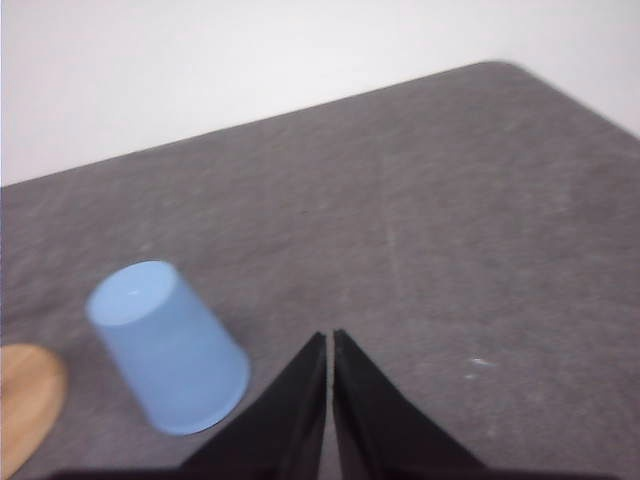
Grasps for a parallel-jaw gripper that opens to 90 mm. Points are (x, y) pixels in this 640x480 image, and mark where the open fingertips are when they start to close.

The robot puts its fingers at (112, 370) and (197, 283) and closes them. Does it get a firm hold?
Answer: Yes

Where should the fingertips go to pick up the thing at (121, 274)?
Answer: [[95, 368], [214, 290]]

